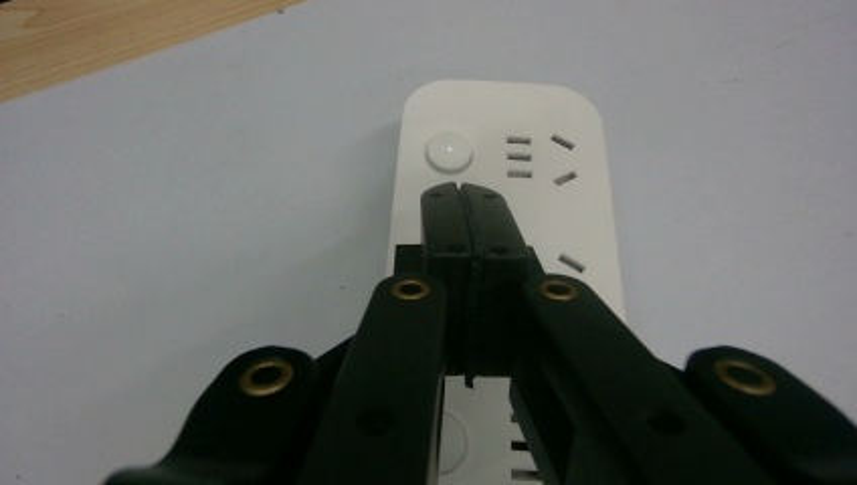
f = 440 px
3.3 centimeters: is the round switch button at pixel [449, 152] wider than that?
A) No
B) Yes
A
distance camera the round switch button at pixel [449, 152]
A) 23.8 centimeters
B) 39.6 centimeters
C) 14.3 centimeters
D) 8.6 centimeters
C
